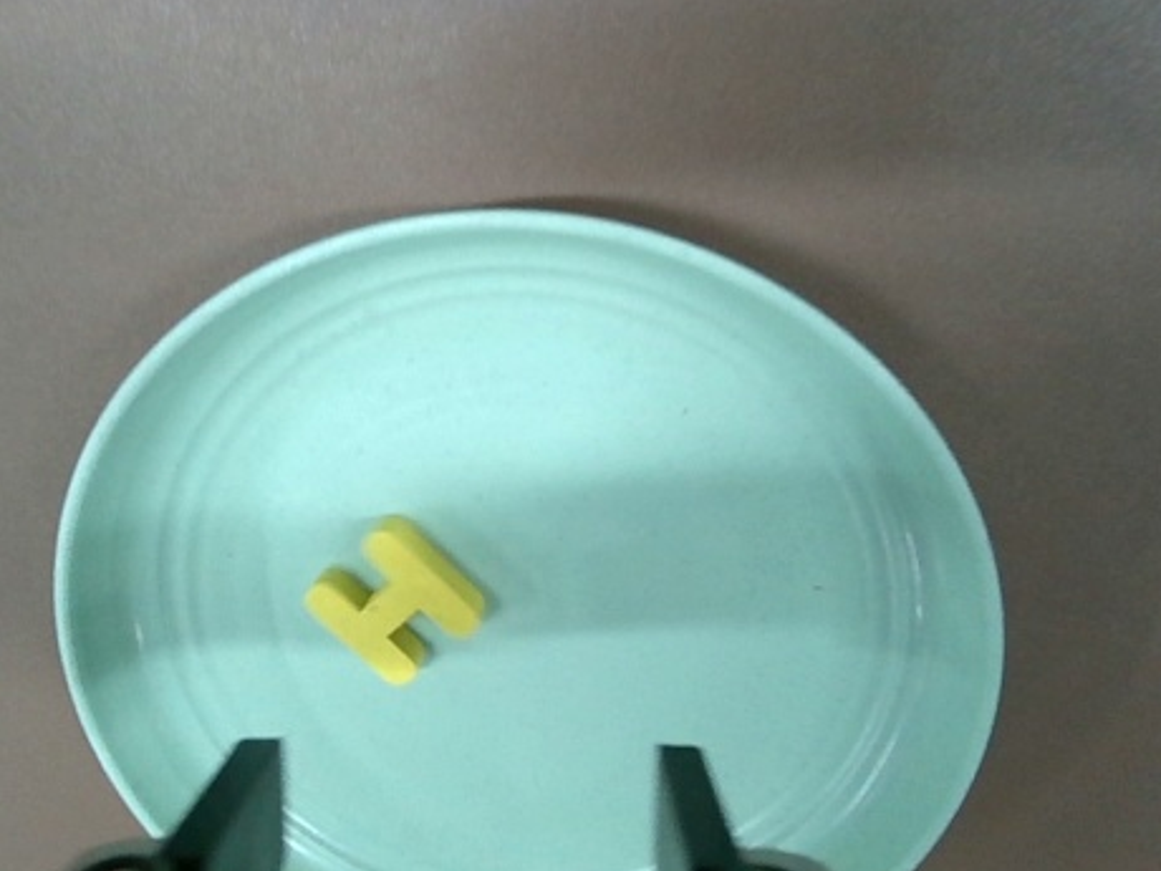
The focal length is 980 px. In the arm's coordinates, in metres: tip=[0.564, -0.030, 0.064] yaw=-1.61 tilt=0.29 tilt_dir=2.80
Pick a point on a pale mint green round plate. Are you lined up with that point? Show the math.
Pale mint green round plate: pixel (720, 539)
Where the gripper would land: (510, 616)
Gap right in the picture: about 0.047 m
Gap up in the picture: about 0.021 m
Picture right, in the arm's axes = (cos(yaw), sin(yaw)) = (cos(-1.61), sin(-1.61)) = (-0.039, -0.999)
Picture up, in the arm's axes = (-sin(yaw), cos(yaw)) = (0.999, -0.039)
Move = gap right * picture right + gap up * picture up = 0.047 * (-0.039, -0.999) + 0.021 * (0.999, -0.039) = (0.019, -0.048) m
Goal = tip + move = (0.564, -0.030) + (0.019, -0.048) = (0.583, -0.078) m
Distance to move = sqrt(0.019^2 + (-0.048)^2) = 0.052 m
Lined up (within 0.02 m)? 0.052 >= 0.02, so no
